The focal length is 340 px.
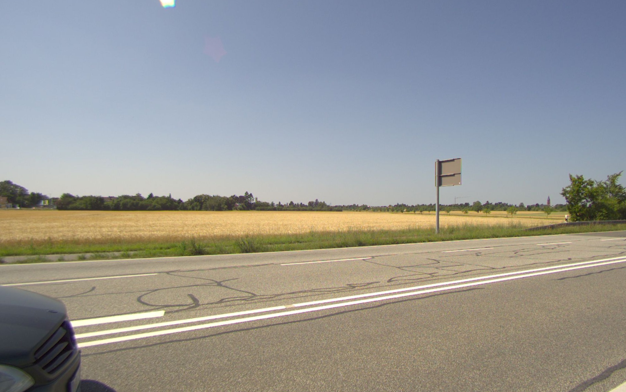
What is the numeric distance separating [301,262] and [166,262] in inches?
146

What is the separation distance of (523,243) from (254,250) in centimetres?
1088

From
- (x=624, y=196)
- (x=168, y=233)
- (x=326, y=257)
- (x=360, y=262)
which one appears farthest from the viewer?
(x=624, y=196)

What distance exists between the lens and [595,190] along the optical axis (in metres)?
42.1

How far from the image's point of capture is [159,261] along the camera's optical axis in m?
9.57

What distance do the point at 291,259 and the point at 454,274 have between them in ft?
14.5

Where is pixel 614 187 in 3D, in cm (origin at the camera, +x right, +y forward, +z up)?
(3712, 4086, 106)

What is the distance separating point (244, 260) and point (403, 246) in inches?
260

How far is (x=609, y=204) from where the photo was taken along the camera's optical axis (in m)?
36.1

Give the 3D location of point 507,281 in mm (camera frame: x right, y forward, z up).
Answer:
(3838, 6554, -1608)

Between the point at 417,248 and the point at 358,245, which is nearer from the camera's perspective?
the point at 417,248

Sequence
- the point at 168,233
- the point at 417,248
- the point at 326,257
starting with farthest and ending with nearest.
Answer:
the point at 168,233 → the point at 417,248 → the point at 326,257

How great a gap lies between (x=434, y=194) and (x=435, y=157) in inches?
102

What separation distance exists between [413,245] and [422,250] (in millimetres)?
1866

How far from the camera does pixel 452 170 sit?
927 inches

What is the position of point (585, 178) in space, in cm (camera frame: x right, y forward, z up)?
(3050, 3714, 183)

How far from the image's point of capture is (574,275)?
7.12 meters

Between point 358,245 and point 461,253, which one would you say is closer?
point 461,253

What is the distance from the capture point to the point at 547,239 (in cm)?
1561

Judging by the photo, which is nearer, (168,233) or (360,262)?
(360,262)

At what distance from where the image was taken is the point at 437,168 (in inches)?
971

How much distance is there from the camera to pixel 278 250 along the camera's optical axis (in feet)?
40.9

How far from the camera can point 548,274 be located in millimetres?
7034
